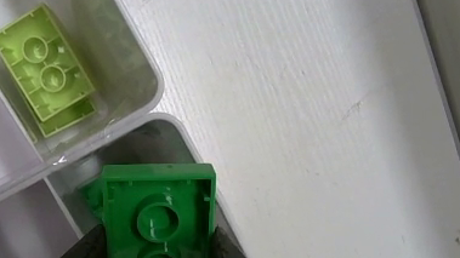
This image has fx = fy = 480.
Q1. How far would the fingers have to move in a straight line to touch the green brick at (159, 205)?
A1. Something like 20 mm.

